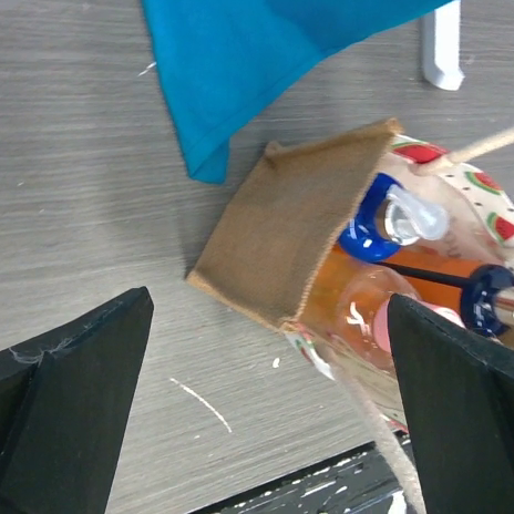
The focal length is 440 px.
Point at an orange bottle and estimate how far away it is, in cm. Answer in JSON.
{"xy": [352, 289], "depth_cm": 22.9}
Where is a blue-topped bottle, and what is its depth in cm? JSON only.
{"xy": [393, 217], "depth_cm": 23.3}
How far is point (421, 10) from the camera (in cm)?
27.5
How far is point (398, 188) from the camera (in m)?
0.222
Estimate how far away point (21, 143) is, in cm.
29.4
